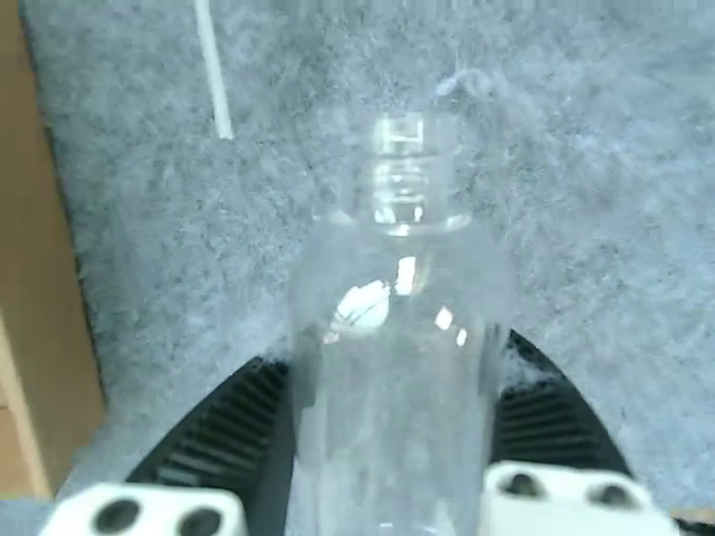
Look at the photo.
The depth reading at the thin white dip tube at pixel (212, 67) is 14 cm.
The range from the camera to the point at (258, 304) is 17 cm.
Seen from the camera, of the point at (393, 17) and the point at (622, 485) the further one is the point at (393, 17).
